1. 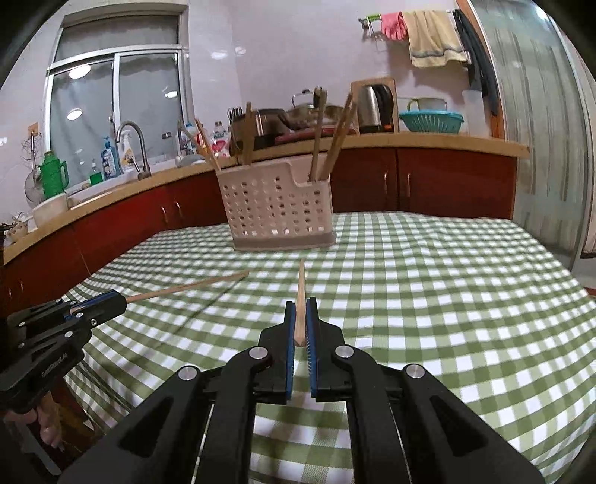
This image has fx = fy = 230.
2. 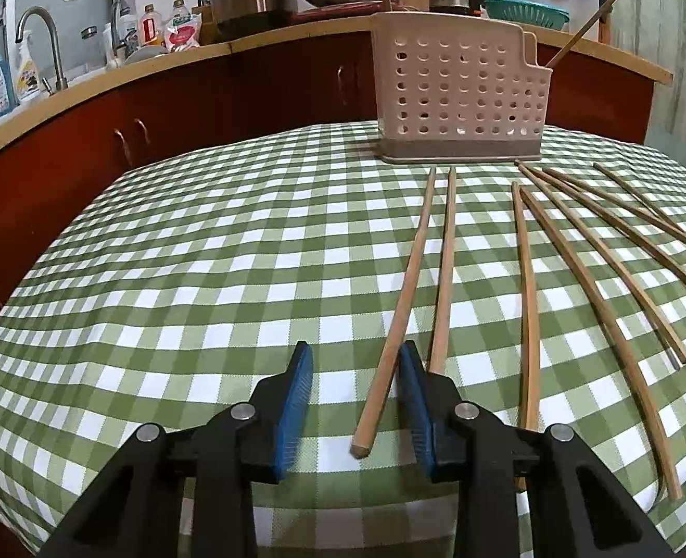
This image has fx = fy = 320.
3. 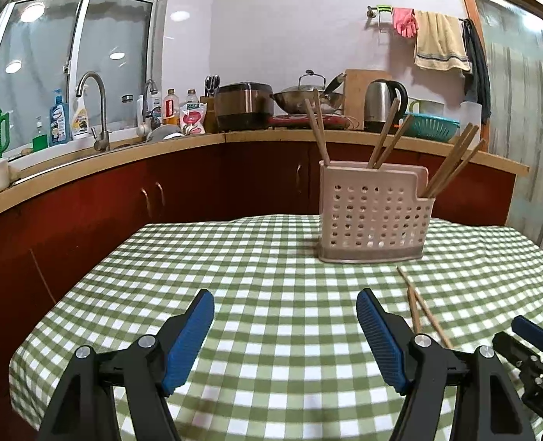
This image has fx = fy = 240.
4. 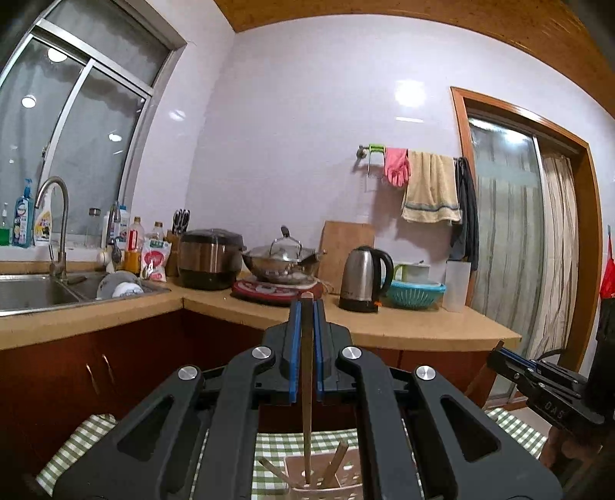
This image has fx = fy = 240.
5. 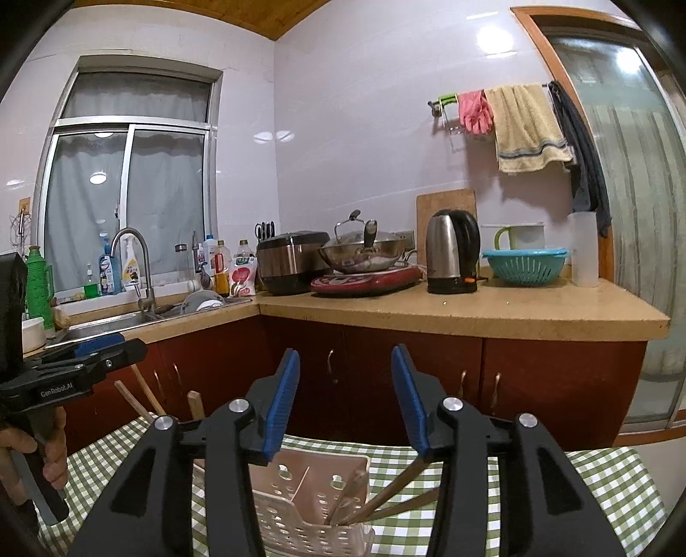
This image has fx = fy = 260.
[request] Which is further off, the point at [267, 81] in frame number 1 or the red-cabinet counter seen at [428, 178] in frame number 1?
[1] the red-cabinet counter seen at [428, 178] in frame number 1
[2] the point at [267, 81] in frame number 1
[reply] [2] the point at [267, 81] in frame number 1
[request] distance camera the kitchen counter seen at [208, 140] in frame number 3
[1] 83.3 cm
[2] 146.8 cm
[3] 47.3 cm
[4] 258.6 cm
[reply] [1] 83.3 cm
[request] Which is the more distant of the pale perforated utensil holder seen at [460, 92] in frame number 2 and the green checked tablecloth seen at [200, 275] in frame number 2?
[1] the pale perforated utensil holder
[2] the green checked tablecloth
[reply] [1] the pale perforated utensil holder
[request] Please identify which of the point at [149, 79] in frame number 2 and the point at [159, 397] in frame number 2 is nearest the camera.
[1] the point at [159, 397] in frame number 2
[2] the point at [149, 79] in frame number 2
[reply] [1] the point at [159, 397] in frame number 2
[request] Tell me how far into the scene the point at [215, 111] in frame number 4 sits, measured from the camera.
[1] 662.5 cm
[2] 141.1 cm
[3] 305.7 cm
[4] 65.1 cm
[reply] [2] 141.1 cm
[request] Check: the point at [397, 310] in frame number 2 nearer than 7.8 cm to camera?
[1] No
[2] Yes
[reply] [1] No
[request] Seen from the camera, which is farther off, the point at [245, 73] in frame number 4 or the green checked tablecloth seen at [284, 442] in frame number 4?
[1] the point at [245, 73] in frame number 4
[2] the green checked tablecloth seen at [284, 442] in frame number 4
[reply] [1] the point at [245, 73] in frame number 4
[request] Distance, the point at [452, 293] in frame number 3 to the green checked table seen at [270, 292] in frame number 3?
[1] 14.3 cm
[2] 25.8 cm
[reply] [2] 25.8 cm
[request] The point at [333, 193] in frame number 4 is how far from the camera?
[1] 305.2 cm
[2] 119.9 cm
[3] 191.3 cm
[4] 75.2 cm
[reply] [2] 119.9 cm
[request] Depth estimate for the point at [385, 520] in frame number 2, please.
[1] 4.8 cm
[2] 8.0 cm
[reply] [2] 8.0 cm
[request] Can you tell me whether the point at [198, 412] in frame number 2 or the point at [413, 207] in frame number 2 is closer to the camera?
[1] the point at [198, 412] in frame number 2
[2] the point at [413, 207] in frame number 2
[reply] [1] the point at [198, 412] in frame number 2
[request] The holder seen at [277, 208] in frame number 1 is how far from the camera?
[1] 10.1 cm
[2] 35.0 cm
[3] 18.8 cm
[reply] [2] 35.0 cm
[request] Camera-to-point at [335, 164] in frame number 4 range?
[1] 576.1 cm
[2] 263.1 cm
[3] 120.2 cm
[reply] [3] 120.2 cm
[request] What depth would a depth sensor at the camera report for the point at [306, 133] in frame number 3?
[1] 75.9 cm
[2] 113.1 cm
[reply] [1] 75.9 cm
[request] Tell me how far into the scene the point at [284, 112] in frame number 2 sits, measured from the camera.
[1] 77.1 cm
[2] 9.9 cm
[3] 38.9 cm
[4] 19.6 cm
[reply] [1] 77.1 cm
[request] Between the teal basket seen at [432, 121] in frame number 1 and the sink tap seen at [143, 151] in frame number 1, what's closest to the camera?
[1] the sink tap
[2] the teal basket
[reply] [2] the teal basket
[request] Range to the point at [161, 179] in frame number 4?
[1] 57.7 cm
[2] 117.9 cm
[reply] [2] 117.9 cm
